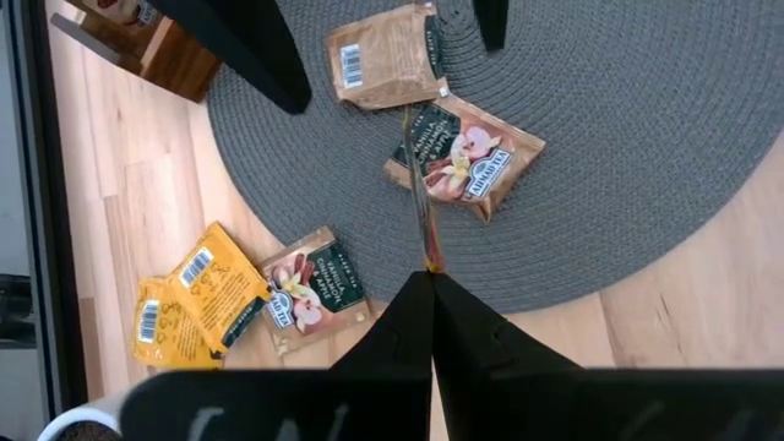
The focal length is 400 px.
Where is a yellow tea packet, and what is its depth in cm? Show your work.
Location: (216, 282)
Edge pixels: (187, 313), (249, 261)
Size in pixels = sqrt((249 - 187)^2 + (313 - 261)^2) = 81 px
True size ≈ 5.9 cm
Distance from the camera = focal length * true size / size in pixels = 400 * 5.9 / 81 = 29.1 cm
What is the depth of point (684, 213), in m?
0.211
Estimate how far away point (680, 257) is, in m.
0.213
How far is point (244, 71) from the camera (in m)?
0.093
